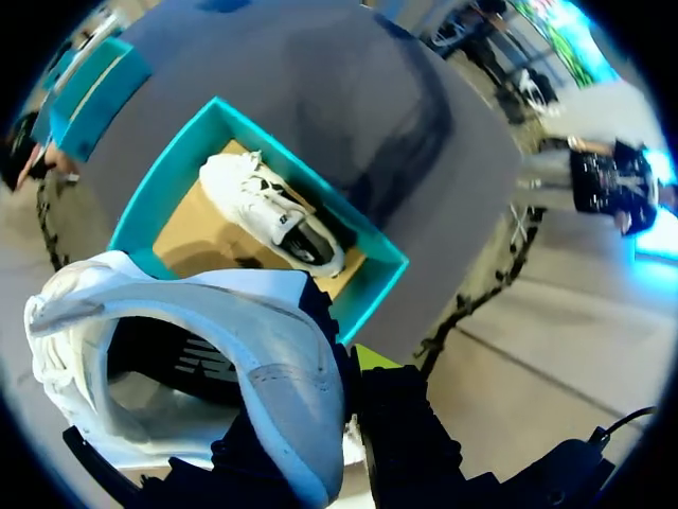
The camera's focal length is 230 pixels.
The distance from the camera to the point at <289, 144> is 384 millimeters.
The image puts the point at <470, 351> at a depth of 1047 millimeters.
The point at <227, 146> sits 354 millimeters from the camera.
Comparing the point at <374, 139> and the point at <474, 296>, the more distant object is the point at <474, 296>.
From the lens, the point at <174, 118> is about 321 millimeters away.
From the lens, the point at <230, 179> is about 294 millimeters away.
